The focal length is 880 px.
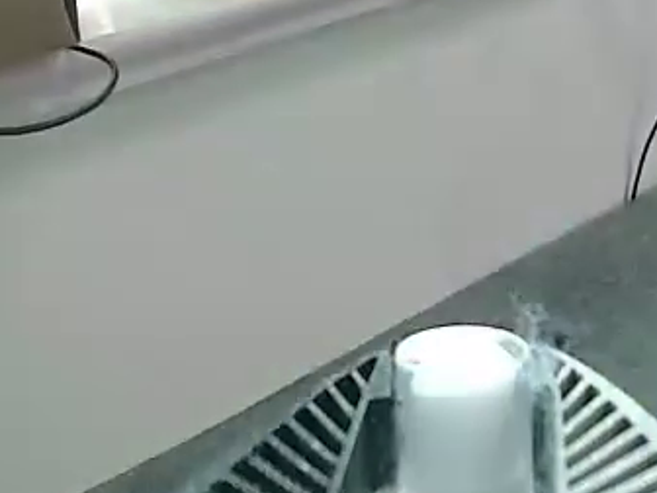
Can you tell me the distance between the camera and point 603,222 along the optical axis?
0.715 m

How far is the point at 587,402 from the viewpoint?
0.112m

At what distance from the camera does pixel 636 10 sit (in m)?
0.633

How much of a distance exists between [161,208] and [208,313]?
0.077m

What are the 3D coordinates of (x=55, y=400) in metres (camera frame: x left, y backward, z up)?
(0.146, -0.502, -0.083)

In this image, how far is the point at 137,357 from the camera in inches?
20.44

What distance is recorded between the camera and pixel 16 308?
18.45 inches

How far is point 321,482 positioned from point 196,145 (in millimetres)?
393

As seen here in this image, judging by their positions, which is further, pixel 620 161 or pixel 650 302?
pixel 620 161

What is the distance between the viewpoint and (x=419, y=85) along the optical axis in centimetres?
55.0

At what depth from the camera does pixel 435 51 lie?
546 mm

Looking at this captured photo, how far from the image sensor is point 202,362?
545 millimetres

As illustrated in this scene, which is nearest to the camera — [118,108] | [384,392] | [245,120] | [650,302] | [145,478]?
[384,392]

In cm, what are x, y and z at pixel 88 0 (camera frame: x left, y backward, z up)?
(11.4, -44.1, 11.8)

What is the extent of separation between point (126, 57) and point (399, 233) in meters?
0.240

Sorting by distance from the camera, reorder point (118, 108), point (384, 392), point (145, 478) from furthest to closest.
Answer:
1. point (145, 478)
2. point (118, 108)
3. point (384, 392)

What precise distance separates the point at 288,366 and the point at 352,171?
0.448 feet

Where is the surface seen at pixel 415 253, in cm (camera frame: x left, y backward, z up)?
(-6.0, -60.9, -0.5)

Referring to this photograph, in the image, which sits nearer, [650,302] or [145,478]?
[145,478]

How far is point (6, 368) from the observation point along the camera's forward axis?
1.572 feet

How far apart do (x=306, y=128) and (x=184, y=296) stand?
0.119m

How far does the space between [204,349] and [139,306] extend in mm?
55
